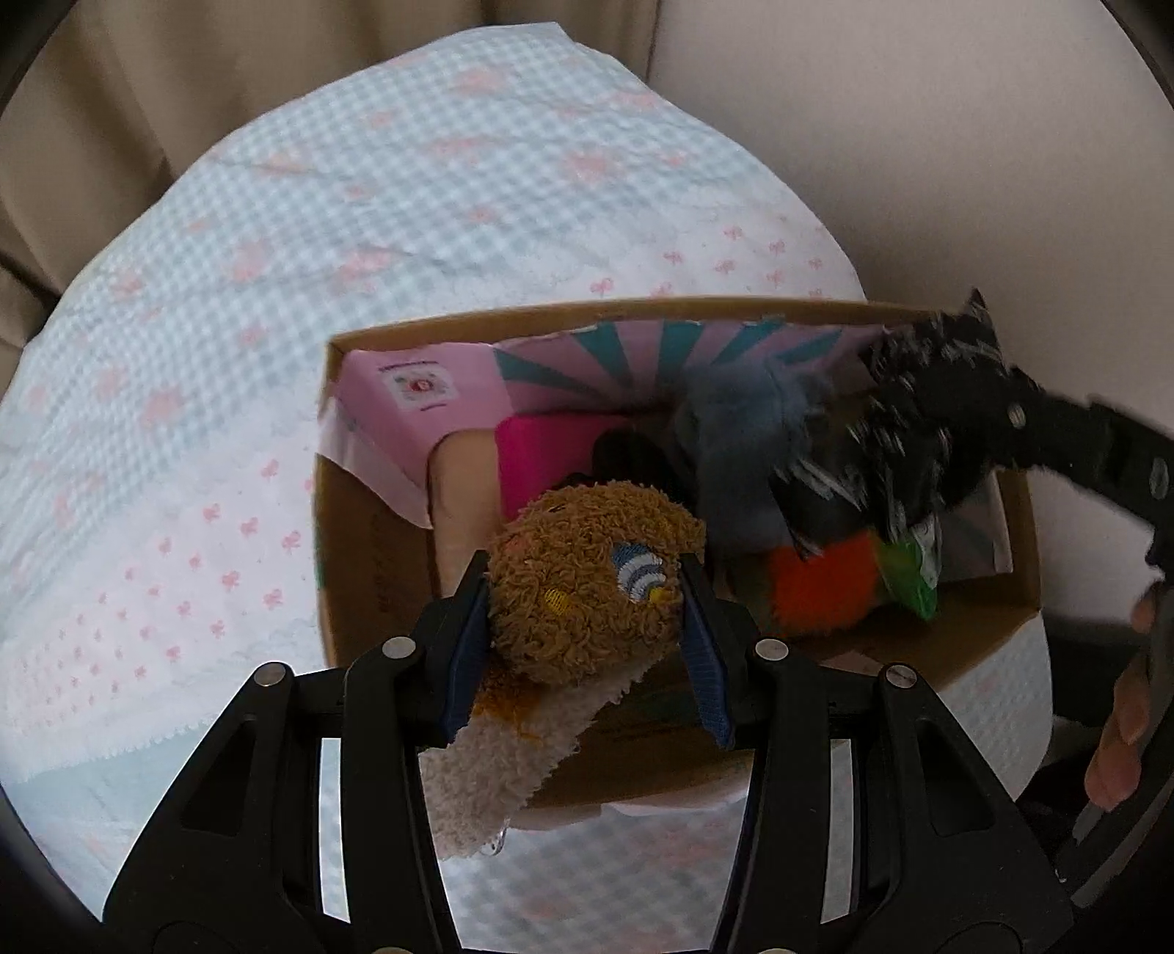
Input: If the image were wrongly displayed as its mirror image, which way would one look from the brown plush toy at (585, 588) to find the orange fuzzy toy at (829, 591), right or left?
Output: left
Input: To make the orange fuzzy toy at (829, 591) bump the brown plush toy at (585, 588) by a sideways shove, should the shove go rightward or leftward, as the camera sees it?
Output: leftward
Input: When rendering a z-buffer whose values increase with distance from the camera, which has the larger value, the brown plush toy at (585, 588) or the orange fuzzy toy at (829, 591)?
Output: the orange fuzzy toy
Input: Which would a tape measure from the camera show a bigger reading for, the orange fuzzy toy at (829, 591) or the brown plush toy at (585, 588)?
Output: the orange fuzzy toy
